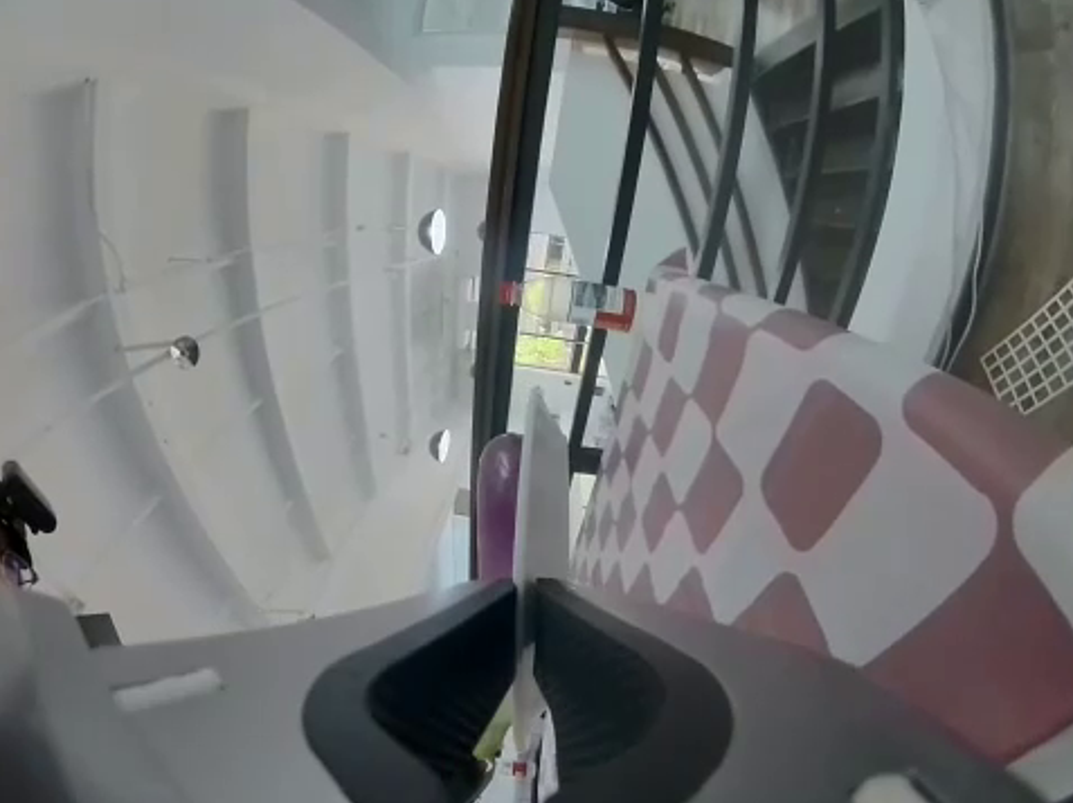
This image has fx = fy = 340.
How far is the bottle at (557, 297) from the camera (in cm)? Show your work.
Real span ≈ 19.9 cm
Opposite edges: (500, 288), (635, 311)
Span in the image = sqrt((635 - 500)^2 + (311 - 288)^2) = 137 px
Distance = focal length * real span / span in the image = 340 * 19.9 / 137 = 49.4 cm
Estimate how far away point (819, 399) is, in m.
0.161
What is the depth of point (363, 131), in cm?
302.7
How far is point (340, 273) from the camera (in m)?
3.890
